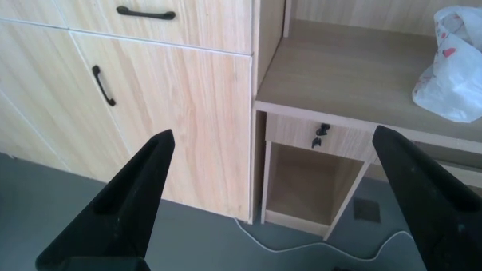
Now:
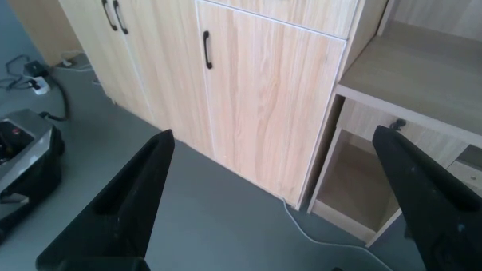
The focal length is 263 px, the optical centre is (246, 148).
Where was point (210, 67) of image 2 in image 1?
[113, 104]
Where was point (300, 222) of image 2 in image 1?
[257, 236]
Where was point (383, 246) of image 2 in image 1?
[338, 235]
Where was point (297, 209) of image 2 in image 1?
[250, 223]
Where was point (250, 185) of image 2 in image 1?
[197, 212]
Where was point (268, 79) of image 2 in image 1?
[181, 106]
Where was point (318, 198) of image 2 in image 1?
[267, 208]
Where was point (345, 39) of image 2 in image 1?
[250, 55]
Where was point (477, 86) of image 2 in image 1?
[383, 75]
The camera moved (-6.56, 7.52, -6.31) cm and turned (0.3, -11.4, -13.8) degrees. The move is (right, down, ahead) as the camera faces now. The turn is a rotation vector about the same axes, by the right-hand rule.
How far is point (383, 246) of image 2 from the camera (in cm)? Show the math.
Match in image 1: (338, 235)
Lens distortion: small
With the camera's turn undone = (338, 235) rotated by (-0.3, 11.4, 13.8) degrees = (375, 272)
Shift in y = 272 - 246 = 26 px
Pixels from centre = 272 - 148 = 124 px
Depth = (focal length × move down - pixels from centre × move ahead) / shift = (263 × 7.52 - 124 × (-6.31)) / 26 = (1977.76 - (-782.44)) / 26 = 2760.2 / 26 = 106.2 cm
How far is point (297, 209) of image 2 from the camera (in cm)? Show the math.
Match in image 1: (250, 223)
Lens distortion: small
With the camera's turn undone = (250, 223) rotated by (-0.3, 11.4, 13.8) degrees = (284, 231)
Shift in y = 231 - 209 = 22 px
Pixels from centre = 231 - 148 = 83 px
Depth = (focal length × move down - pixels from centre × move ahead) / shift = (263 × 7.52 - 83 × (-6.31)) / 22 = (1977.76 - (-523.73)) / 22 = 2501.49 / 22 = 113.7 cm
